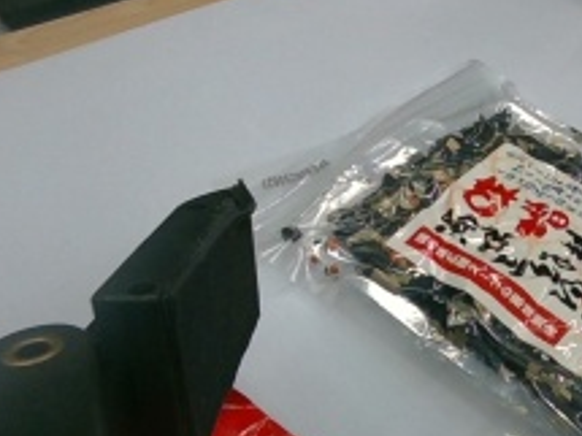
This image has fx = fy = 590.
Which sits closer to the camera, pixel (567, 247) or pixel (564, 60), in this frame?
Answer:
Pixel (567, 247)
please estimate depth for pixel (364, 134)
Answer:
32.6 centimetres
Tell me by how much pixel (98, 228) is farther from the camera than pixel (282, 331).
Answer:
4.8 centimetres
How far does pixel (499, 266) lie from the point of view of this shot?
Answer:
24.1 centimetres
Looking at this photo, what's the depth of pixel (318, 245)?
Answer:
26.1 centimetres
